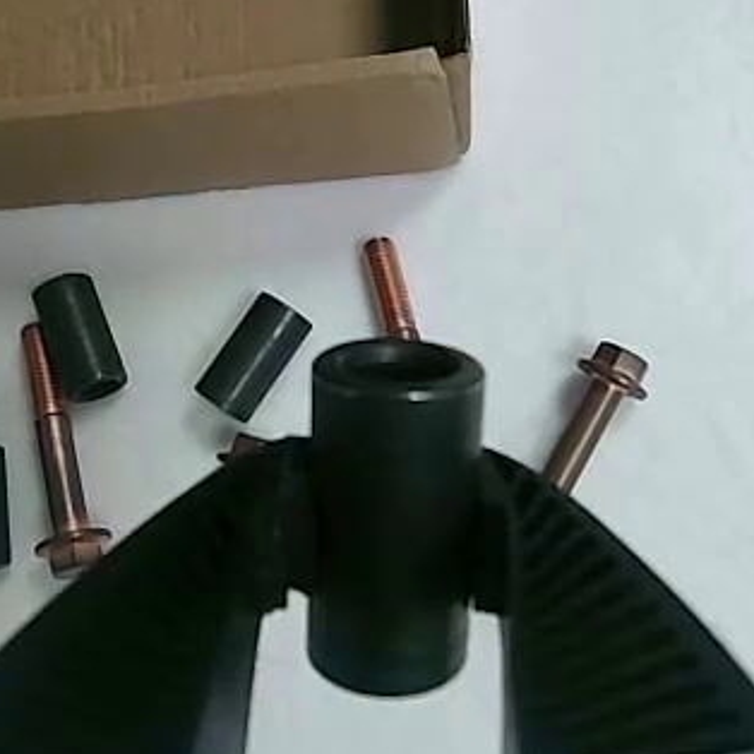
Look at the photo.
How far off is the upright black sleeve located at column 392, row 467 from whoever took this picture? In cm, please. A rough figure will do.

13 cm

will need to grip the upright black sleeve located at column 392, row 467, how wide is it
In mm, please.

20 mm

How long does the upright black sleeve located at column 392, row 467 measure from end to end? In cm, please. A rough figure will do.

4 cm

